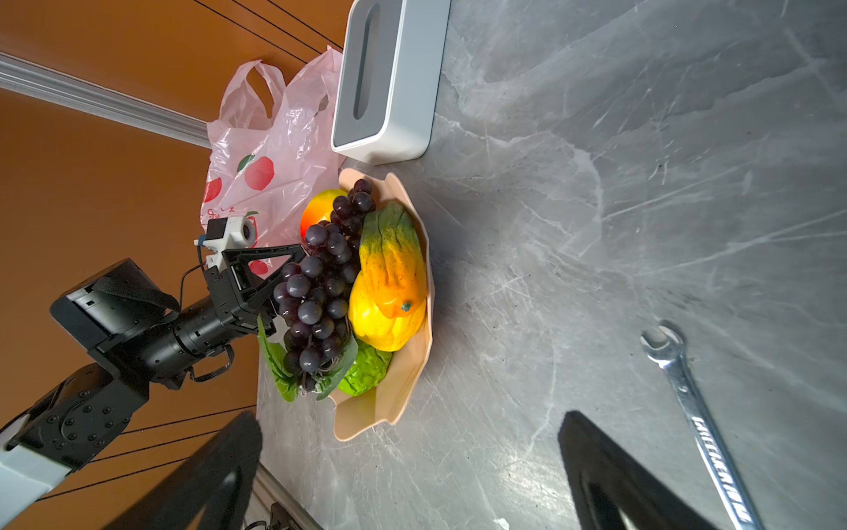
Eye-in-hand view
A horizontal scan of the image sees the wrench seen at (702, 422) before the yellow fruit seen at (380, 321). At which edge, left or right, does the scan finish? left
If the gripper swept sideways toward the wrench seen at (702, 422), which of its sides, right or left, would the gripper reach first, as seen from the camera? left
